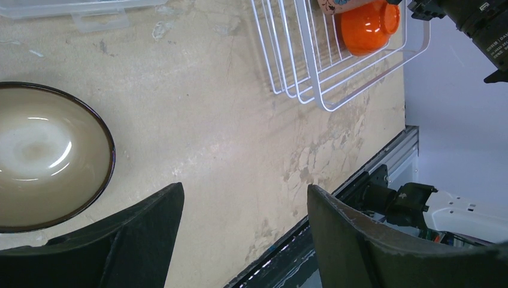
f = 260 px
Q1. versus the brown bowl located at x=57, y=145, is the orange bowl located at x=369, y=23 farther or closer in camera depth?
A1. farther

Q2. The location of the brown bowl located at x=57, y=145: how do I move the rack located at x=327, y=84 there, using the camera's left/right, up/down and forward/back? Roughly is fine.
A2. left: 32 cm, then down: 11 cm, then back: 23 cm

Q3. To bring the brown bowl located at x=57, y=145 to the orange bowl located at x=369, y=23, is the motion to the right or to the left in the image?
A3. right

